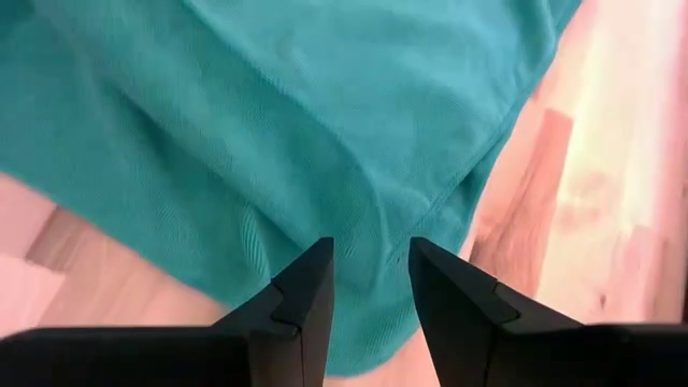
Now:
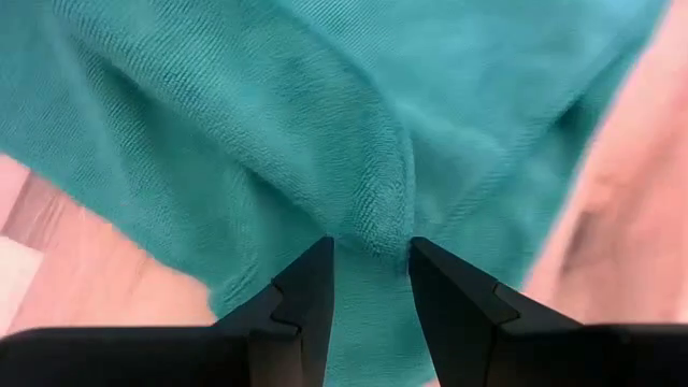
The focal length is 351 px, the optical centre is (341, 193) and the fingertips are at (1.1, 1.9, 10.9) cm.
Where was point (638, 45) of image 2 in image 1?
[504, 136]
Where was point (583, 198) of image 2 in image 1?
[476, 231]
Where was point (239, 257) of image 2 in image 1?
[246, 276]
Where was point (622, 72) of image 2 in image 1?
[495, 152]
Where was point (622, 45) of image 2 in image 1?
[494, 135]
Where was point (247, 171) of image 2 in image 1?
[255, 209]
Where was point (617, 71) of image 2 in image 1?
[494, 152]
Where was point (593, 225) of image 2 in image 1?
[481, 250]
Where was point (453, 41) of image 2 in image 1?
[392, 127]
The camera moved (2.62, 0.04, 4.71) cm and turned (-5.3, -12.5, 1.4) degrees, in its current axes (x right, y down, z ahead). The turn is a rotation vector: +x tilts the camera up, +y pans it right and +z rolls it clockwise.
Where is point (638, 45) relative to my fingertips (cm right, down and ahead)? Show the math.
In image 1: (504, 136)
Lens distortion: small
Without the rotation = (504, 136) rotated by (5.3, 12.5, -1.4) degrees = (612, 85)
Parallax in y = 85 − 45 = 40 px
Pixels from centre = 85 − 193 = -108 px
Depth = (focal length × move down − pixels from centre × move ahead) / parallax = (351 × 0.04 − (-108) × 4.71) / 40 = (14.04 − (-508.68)) / 40 = 522.72 / 40 = 13.1 cm
Right of the camera = (x − centre x) × depth / focal length = (638 − 341) × 13.1 / 351 = 11.1 cm
Down from the camera = (y − centre y) × depth / focal length = (45 − 193) × 13.1 / 351 = -5.5 cm
From the fingertips = (right, down, depth) − fingertips = (11.1, -5.5, 13.1) − (1.1, 1.9, 10.9) = (10.0, -7.4, 2.2) cm
Would closing now pinch that exact spot? no
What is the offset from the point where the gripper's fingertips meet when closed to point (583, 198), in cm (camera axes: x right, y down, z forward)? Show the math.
In image 1: (476, 231)
Lens distortion: small, but the shift is too small to rely on once the turn is undone
Depth ≈ 13.0 cm
Right of the camera = (x − centre x) × depth / focal length = (583 − 341) × 13.0 / 351 = 9.0 cm
Down from the camera = (y − centre y) × depth / focal length = (198 − 193) × 13.0 / 351 = 0.2 cm
From the fingertips = (right, down, depth) − fingertips = (9.0, 0.2, 13.0) − (1.1, 1.9, 10.9) = (7.9, -1.7, 2.1) cm
Would closing now pinch that exact spot? no
